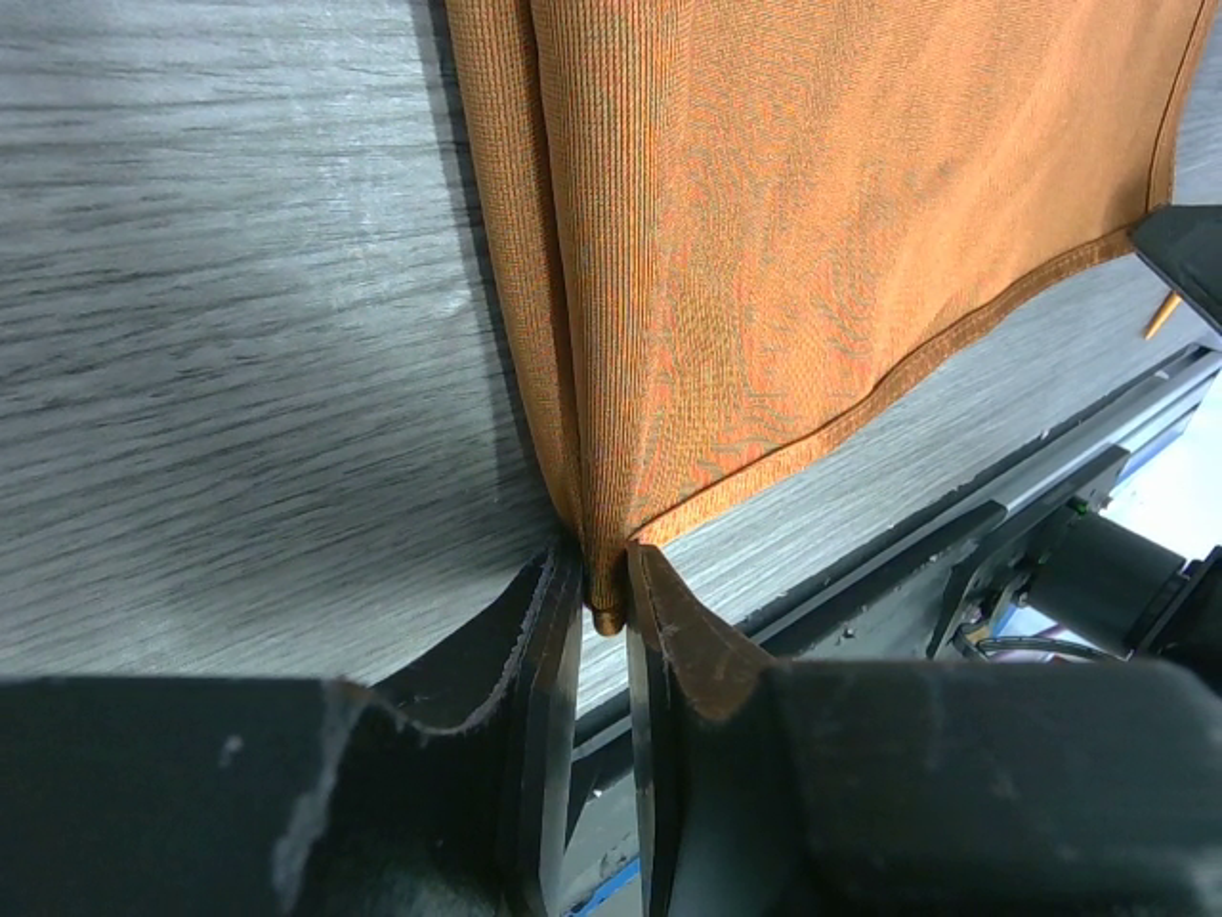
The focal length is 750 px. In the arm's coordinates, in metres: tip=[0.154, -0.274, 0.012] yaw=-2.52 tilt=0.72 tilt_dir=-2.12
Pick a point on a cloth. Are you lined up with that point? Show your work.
Cloth: pixel (760, 209)
Going straight down, the gripper lands at: (596, 554)
Gap right in the picture: about 0.043 m
Gap up in the picture: about 0.059 m
Picture right, in the arm's axes = (cos(yaw), sin(yaw)) = (cos(-2.52), sin(-2.52)) = (-0.813, -0.582)
Picture up, in the arm's axes = (-sin(yaw), cos(yaw)) = (0.582, -0.813)
Move = gap right * picture right + gap up * picture up = 0.043 * (-0.813, -0.582) + 0.059 * (0.582, -0.813) = (-0.001, -0.073) m
New position = tip + move = (0.154, -0.274) + (-0.001, -0.073) = (0.153, -0.347) m
Length of the move = sqrt((-0.001)^2 + (-0.073)^2) = 0.073 m
Lined up (within 0.02 m)? 0.073 >= 0.02, so no
